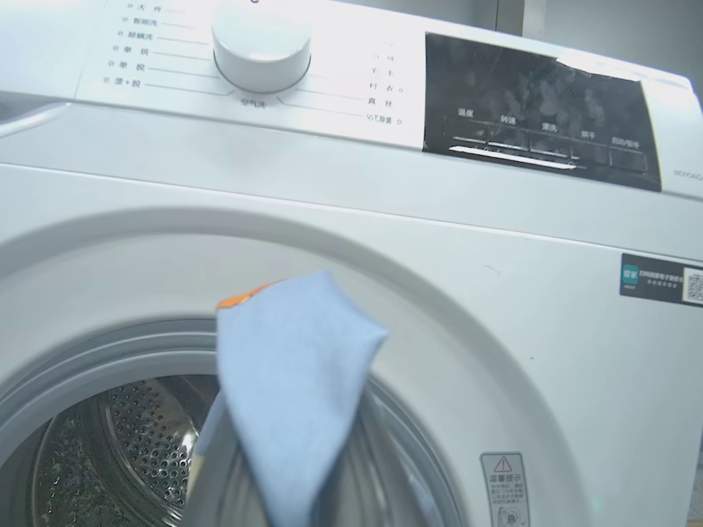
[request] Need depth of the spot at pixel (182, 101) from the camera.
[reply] ~18 cm
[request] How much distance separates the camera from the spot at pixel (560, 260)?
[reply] ~22 cm
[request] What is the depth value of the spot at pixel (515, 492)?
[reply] ~23 cm
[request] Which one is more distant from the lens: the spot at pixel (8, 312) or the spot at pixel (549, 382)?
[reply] The spot at pixel (549, 382)
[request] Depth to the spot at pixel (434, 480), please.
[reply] ~21 cm
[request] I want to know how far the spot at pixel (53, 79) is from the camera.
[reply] ~17 cm
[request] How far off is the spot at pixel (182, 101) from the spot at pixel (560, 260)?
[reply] ~23 cm
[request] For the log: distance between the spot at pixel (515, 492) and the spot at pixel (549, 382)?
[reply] ~7 cm
